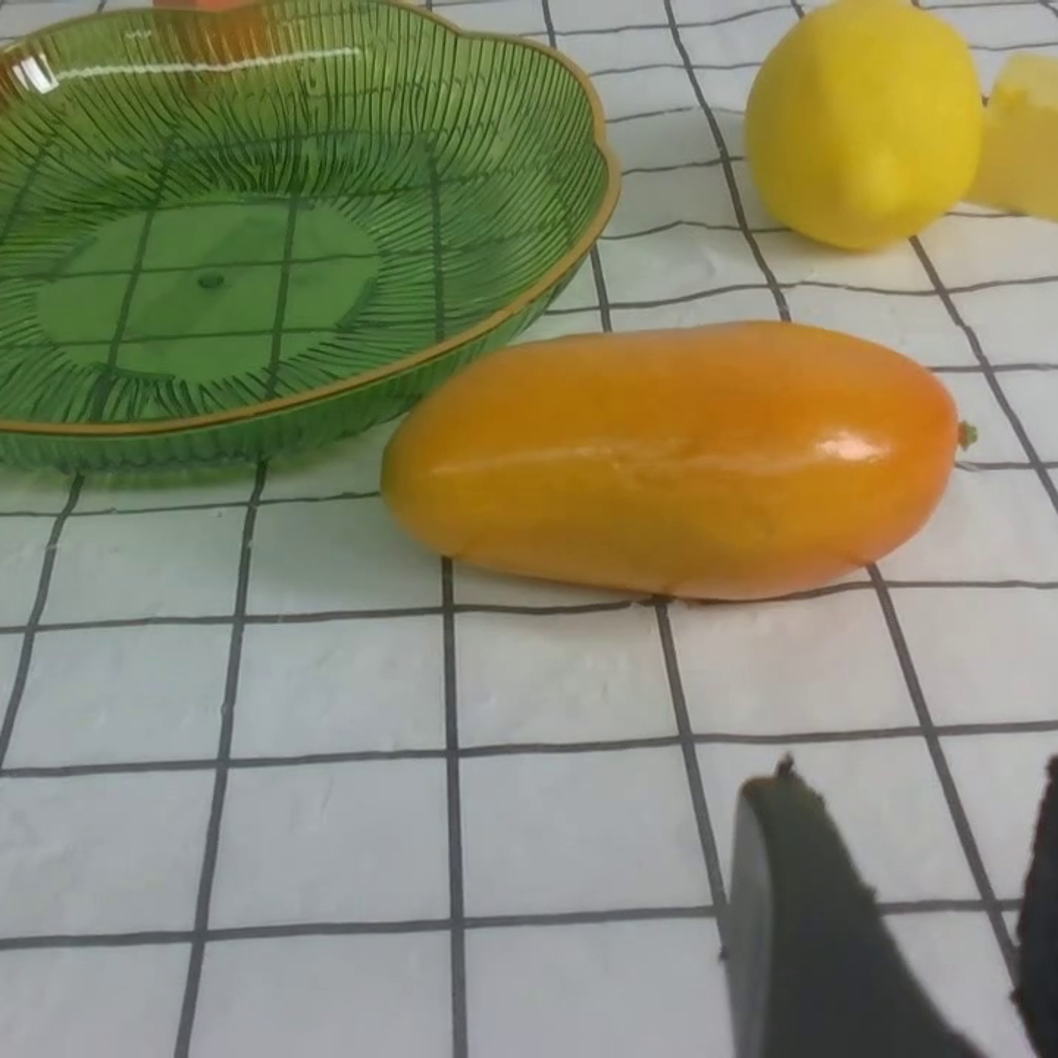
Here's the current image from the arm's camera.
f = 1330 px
the green plate seen at (143, 431) distance from the mango seen at (670, 456): 11.8 cm
length estimate for the mango: 11.8 cm
estimated width of the mango: 5.6 cm
the mango range from camera: 26.5 cm
the green plate distance from lens: 30.1 cm
